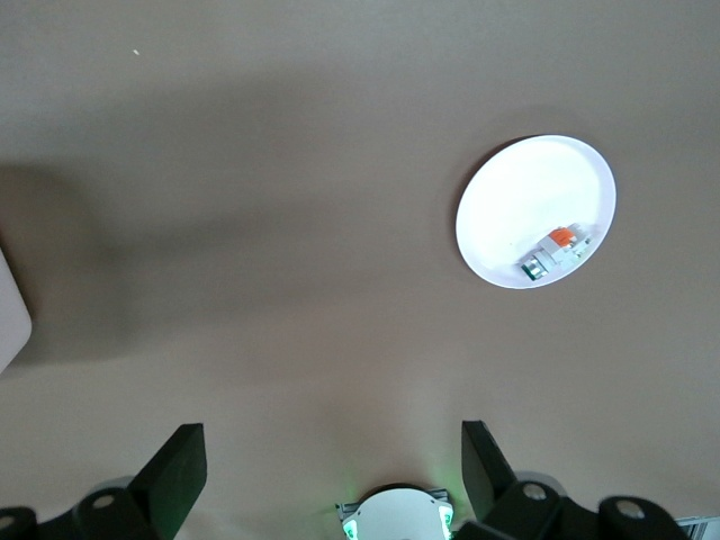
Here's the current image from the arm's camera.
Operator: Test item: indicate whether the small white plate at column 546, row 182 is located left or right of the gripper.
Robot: right
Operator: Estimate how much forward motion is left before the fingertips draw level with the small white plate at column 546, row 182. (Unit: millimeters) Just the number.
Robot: 343
